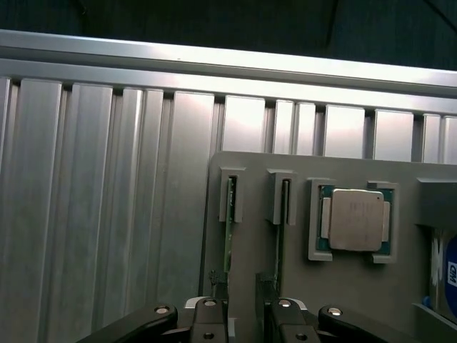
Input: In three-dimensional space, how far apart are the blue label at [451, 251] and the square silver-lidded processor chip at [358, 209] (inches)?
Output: 2.6 inches
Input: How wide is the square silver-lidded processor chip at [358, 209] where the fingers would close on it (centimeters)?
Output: 3.7 centimeters
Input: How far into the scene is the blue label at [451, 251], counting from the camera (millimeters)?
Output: 188 millimeters
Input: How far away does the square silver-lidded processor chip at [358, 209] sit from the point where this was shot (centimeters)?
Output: 19.7 centimeters
